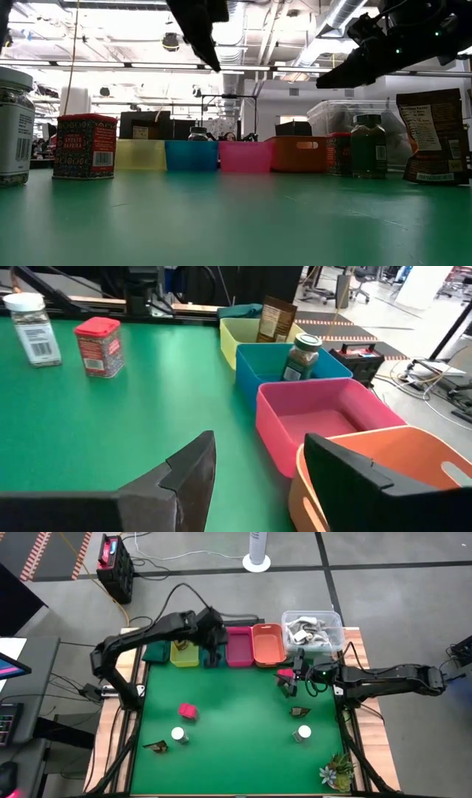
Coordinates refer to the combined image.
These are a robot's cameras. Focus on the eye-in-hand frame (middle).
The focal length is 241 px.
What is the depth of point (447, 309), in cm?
517.2
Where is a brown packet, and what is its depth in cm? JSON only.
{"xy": [275, 320], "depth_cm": 51.8}
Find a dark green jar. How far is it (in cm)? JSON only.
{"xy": [299, 356], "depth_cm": 39.9}
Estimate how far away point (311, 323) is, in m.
3.33
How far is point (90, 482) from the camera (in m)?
0.26
